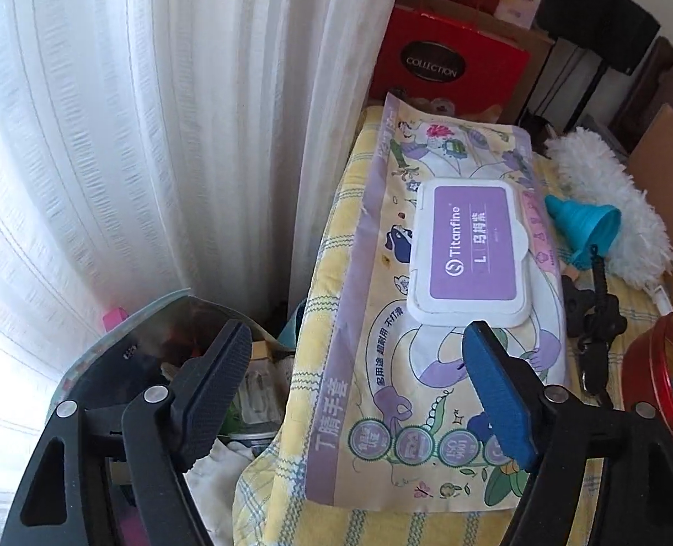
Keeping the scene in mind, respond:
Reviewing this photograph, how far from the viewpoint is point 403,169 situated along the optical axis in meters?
0.24

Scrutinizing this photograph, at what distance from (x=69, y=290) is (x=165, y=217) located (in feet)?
0.41

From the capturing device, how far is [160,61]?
19.7 centimetres

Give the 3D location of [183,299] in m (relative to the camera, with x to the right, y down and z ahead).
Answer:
(-0.172, 0.033, 0.358)

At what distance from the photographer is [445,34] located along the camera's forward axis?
17.16 inches

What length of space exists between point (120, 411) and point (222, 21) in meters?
0.25

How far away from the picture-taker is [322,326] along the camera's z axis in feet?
0.58

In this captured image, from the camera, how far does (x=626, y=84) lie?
70.1 cm

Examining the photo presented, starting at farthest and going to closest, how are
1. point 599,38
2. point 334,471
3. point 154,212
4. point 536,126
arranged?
point 536,126 > point 599,38 > point 154,212 > point 334,471

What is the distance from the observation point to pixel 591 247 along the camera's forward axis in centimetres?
20.4

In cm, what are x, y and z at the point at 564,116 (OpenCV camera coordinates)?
(76.1, -50.6, 86.1)

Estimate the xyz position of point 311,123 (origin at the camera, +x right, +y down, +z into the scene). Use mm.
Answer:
(-25, -143, 307)

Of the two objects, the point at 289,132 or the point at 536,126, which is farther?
the point at 536,126

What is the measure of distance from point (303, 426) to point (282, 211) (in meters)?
0.36

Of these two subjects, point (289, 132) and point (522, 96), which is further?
point (522, 96)

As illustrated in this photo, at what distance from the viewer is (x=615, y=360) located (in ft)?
0.63

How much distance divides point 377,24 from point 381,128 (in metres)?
0.09

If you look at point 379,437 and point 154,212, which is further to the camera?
point 154,212

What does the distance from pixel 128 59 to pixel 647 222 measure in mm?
428

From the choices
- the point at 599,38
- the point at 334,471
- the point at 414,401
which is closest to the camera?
the point at 334,471

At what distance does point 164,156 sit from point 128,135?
0.254 ft

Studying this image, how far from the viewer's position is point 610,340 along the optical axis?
0.606 feet

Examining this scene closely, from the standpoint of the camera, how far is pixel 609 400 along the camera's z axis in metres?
0.17
